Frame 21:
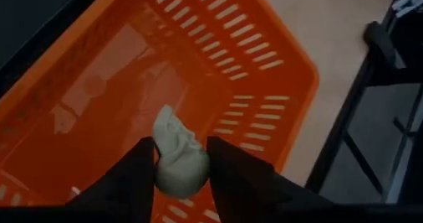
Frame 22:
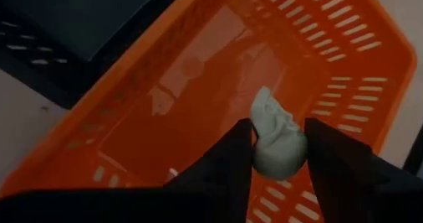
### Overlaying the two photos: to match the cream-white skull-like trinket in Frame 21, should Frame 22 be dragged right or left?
left

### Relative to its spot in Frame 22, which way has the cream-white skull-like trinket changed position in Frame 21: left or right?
left

